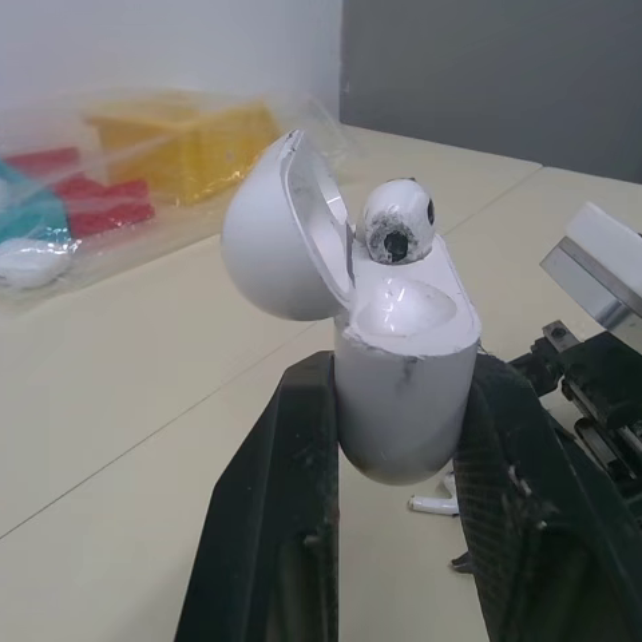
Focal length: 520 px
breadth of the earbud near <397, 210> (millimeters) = 11
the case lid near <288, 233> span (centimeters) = 3
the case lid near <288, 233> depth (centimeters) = 7
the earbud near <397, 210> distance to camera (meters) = 0.08
